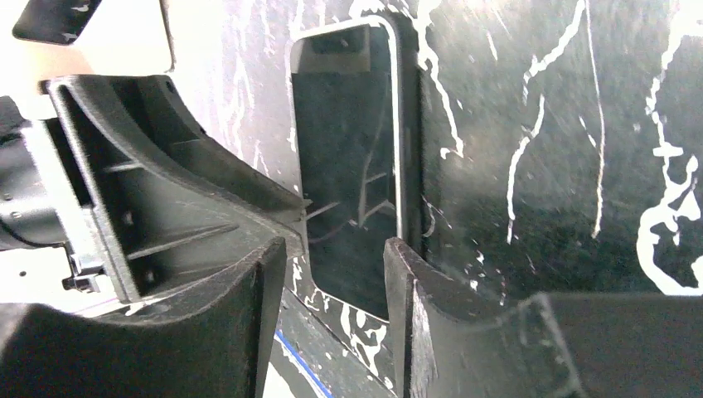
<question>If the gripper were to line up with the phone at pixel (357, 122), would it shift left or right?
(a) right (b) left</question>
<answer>(a)</answer>
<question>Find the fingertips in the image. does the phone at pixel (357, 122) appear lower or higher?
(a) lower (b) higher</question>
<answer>(b)</answer>
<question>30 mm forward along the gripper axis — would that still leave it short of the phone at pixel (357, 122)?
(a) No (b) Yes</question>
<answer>(b)</answer>
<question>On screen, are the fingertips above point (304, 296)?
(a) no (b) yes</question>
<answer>(b)</answer>
